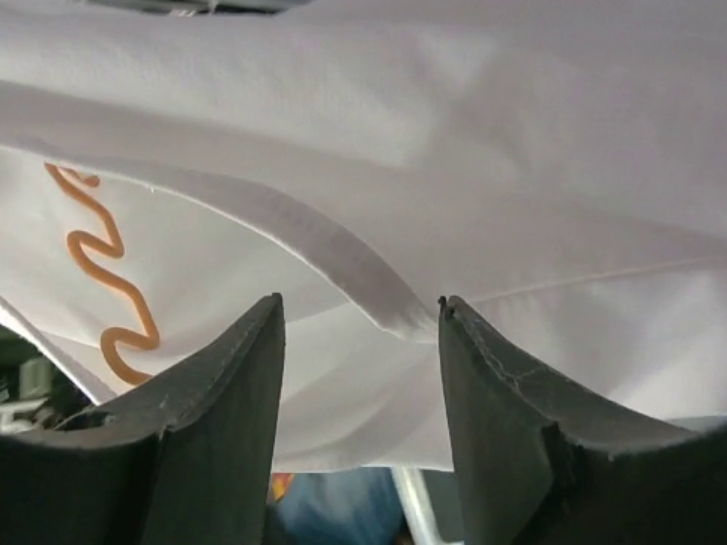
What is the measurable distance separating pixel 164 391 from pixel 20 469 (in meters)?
0.05

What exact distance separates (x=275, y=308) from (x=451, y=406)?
0.04 m

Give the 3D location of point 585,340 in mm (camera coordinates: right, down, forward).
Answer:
(73, 22, 193)

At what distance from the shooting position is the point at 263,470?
112 mm

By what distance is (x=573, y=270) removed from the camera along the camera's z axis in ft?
0.61

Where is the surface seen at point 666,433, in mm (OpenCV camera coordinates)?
(34, 18, 65)

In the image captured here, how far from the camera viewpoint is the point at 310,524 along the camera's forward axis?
106.5 centimetres

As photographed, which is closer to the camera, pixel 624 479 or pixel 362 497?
pixel 624 479

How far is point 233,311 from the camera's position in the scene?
0.689 feet

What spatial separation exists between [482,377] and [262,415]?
0.142 feet

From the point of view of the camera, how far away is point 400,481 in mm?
738

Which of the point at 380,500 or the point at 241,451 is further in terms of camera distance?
the point at 380,500

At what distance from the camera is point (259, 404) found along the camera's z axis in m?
0.11

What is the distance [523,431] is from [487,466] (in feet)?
0.07

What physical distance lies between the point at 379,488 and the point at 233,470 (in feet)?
3.27

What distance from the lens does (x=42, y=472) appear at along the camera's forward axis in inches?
1.66

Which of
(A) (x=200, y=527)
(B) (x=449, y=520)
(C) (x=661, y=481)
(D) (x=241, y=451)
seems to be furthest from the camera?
(B) (x=449, y=520)

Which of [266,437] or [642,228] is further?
[642,228]

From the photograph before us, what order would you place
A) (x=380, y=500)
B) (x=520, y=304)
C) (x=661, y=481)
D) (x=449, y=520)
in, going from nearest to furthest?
(x=661, y=481)
(x=520, y=304)
(x=449, y=520)
(x=380, y=500)

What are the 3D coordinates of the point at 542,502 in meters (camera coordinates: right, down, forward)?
(0.019, 0.024, 0.062)

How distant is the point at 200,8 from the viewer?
0.74 m

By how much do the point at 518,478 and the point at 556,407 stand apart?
13mm

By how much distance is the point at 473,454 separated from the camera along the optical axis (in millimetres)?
98
